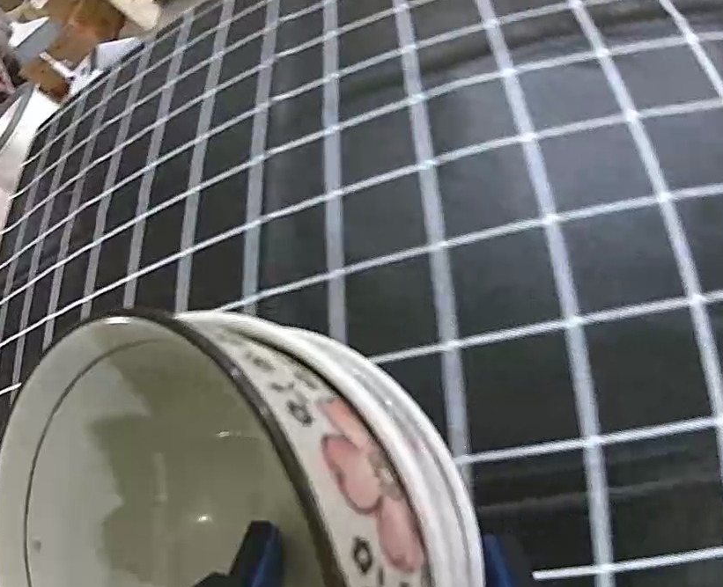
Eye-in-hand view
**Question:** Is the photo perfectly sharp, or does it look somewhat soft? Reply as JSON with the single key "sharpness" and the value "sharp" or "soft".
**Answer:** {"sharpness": "soft"}

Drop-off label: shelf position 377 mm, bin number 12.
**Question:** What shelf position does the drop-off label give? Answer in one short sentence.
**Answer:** The label gives a shelf position of 377 mm.

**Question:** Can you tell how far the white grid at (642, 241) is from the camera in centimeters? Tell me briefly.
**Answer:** Maybe 19.1 centimeters.

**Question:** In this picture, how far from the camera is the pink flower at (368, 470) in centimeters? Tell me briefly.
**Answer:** I'd say 8.5 centimeters.

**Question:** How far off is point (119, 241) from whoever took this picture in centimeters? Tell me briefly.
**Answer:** About 34.7 centimeters from the camera.

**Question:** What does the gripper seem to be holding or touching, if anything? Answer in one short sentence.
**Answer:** The gripper seems to be gripping the side of a bowl, with one finger inside it and the other outside.

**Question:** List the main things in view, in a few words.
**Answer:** Stacked bowls, gripper tips, checked surface, background clutter

